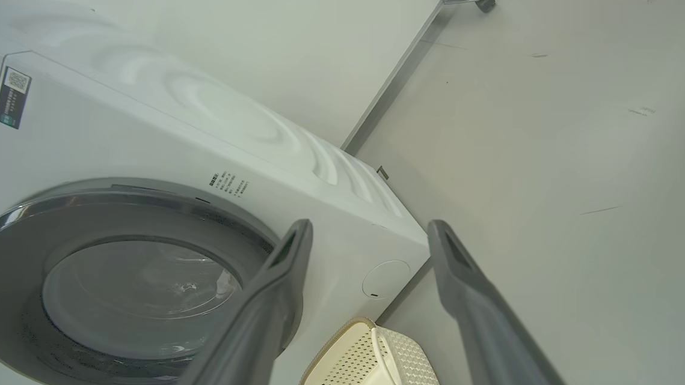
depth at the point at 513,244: 18.1 inches
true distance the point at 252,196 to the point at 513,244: 16.5 inches
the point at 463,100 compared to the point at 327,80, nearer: The point at 463,100
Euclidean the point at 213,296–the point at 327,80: 27.1 inches
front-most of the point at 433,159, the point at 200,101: The point at 200,101
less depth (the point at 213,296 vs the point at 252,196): The point at 252,196
